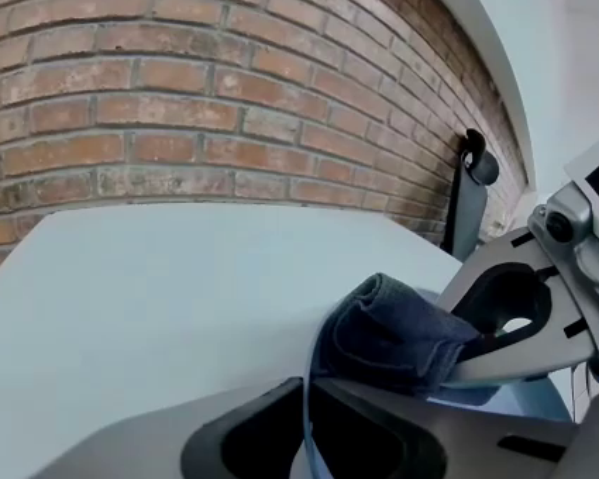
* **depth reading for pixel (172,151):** 13.1 inches
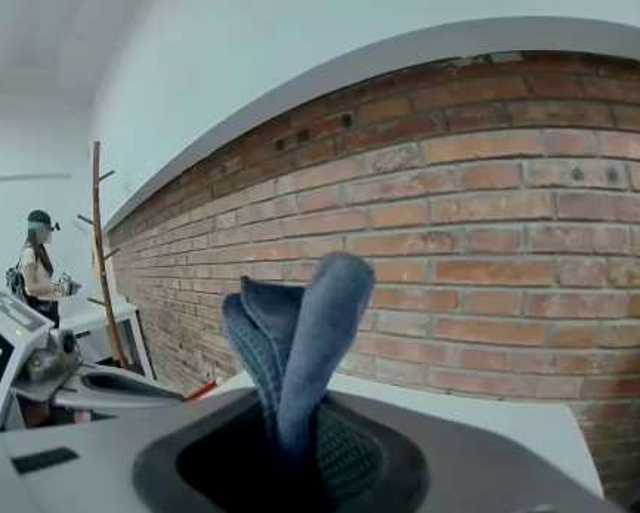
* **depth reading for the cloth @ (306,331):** 3.8 inches
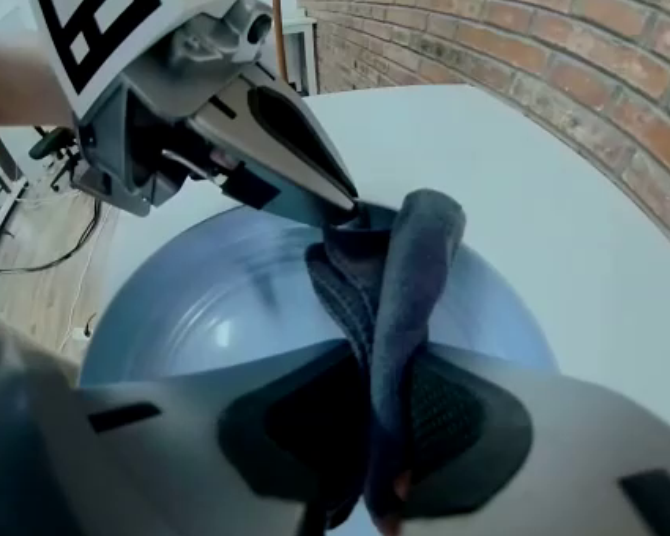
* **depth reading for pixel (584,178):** 7.8 inches
